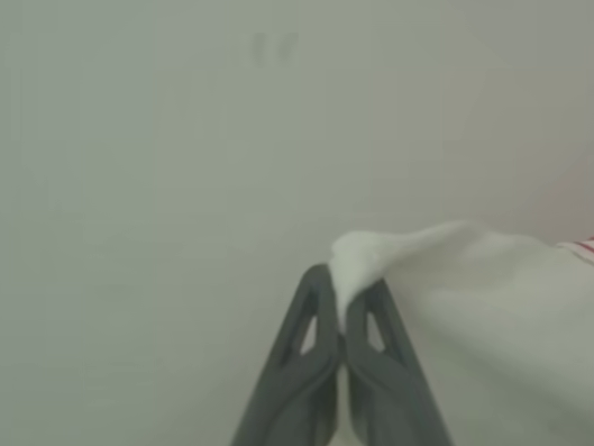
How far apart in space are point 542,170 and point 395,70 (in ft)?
0.314

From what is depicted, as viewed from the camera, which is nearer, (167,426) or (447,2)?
(447,2)

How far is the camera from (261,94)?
0.852 ft

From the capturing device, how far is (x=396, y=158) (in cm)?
27.2

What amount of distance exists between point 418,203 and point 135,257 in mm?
142

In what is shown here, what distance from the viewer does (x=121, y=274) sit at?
11.06 inches

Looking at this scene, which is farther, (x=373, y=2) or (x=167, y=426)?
(x=167, y=426)

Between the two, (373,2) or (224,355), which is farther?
(224,355)

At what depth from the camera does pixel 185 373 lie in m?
0.300

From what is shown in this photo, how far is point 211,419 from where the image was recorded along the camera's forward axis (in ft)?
1.017

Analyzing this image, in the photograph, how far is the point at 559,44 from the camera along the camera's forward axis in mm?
260

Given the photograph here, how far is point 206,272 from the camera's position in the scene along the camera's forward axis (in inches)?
11.15

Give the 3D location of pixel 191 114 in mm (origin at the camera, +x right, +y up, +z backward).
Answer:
(-47, 49, -260)

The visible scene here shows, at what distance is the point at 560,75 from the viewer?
26.5cm

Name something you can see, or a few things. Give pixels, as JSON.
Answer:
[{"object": "white sleeve", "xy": [550, 381]}]

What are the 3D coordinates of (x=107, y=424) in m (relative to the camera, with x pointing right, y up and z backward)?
(-0.101, -0.108, -0.307)

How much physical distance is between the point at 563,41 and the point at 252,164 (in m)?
0.164

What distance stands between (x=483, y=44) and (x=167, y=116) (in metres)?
0.152
